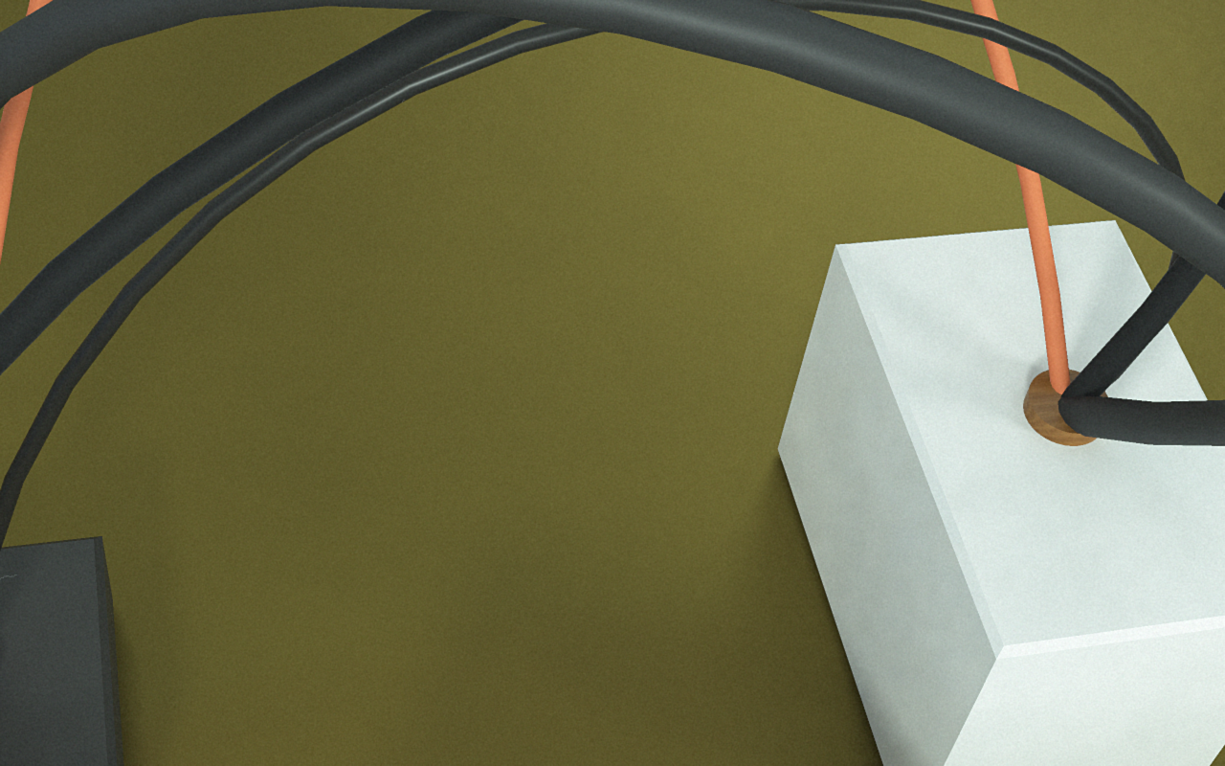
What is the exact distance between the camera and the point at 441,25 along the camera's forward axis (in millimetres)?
304

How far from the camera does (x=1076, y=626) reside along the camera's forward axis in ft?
1.439

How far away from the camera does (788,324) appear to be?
0.613 m

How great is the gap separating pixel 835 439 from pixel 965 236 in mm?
65

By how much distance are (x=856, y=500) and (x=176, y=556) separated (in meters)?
0.187

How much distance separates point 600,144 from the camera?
65.6 cm

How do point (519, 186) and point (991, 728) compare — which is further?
point (519, 186)

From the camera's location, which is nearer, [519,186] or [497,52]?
[497,52]

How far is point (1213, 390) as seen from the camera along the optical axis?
0.615 meters

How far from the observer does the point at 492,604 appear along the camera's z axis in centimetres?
53.5

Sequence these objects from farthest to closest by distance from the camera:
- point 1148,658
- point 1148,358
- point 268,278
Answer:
point 268,278 > point 1148,358 > point 1148,658

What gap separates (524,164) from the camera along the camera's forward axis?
646 mm

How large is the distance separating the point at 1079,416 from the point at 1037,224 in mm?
47

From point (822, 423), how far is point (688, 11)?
270mm

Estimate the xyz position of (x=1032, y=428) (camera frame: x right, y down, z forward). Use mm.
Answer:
(103, 11, 475)

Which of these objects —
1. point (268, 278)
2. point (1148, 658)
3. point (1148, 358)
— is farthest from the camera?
point (268, 278)

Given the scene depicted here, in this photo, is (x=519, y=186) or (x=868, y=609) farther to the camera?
(x=519, y=186)

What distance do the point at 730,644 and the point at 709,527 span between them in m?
0.040

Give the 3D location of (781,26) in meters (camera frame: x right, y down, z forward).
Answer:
(0.024, -0.051, 0.277)

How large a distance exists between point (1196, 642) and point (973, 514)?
0.058 meters

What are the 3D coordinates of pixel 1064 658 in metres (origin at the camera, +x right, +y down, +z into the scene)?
(0.103, 0.063, 0.440)

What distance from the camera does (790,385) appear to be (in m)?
0.597

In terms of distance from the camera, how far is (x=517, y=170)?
644mm
